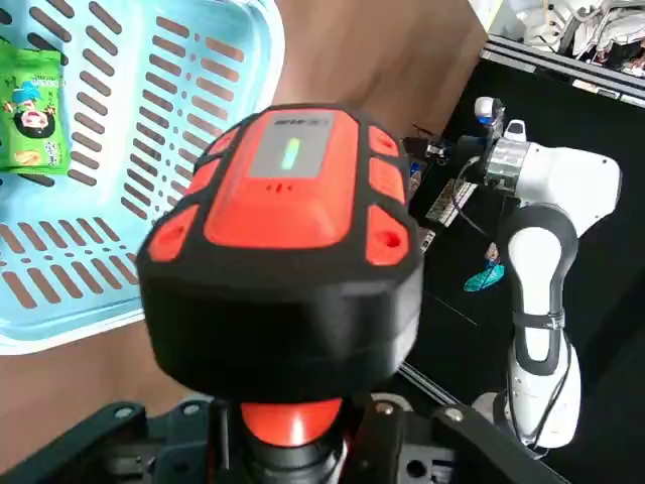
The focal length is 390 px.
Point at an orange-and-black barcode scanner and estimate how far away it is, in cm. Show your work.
Position in the image: (280, 271)
Endpoints: (139, 275), (417, 236)
Size in the image = √((417 - 139)² + (275 - 236)²) = 281 px
Actual size ≈ 5.6 cm
Depth = focal length · actual size / size in the image = 390 · 5.6 / 281 = 7.8 cm
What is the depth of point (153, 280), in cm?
7.4
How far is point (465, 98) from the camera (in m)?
1.268
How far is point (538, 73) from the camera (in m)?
1.172
